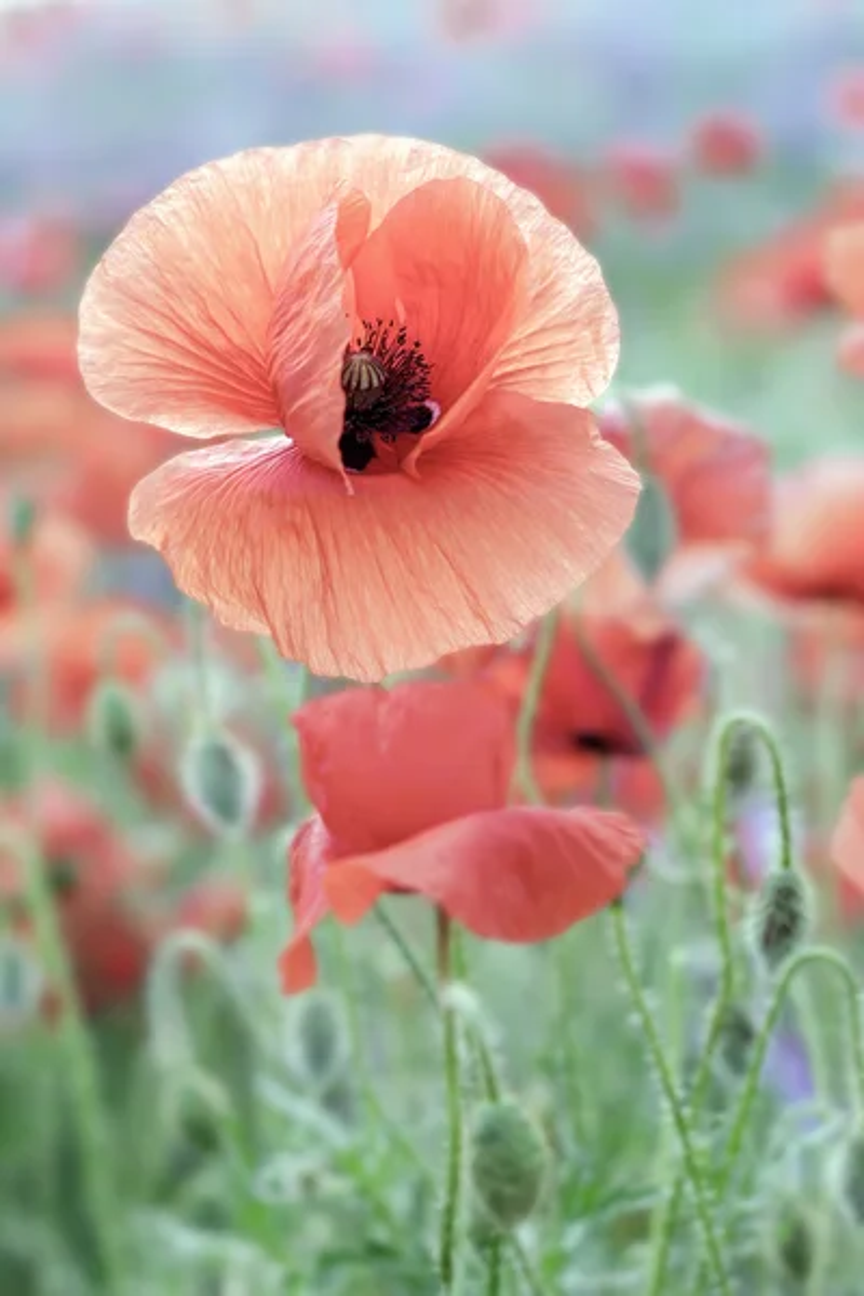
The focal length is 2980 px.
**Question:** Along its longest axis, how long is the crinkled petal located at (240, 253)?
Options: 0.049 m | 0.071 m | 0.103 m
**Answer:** 0.071 m

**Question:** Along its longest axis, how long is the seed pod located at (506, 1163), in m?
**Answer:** 0.017 m

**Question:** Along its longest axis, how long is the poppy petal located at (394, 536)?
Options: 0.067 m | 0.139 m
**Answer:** 0.067 m

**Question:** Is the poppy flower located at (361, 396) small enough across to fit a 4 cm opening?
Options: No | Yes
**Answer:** No

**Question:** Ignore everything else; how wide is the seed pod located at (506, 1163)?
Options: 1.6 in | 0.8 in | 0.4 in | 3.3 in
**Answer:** 0.4 in

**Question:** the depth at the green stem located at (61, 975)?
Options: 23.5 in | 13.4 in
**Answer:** 23.5 in

